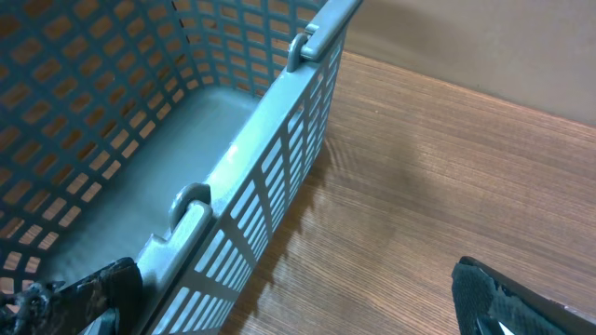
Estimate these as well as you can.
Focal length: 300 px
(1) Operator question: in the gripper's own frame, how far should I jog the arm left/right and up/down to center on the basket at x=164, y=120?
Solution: 21 centimetres left and 6 centimetres down
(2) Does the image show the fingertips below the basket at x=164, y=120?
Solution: yes
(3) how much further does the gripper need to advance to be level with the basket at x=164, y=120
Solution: approx. 37 centimetres
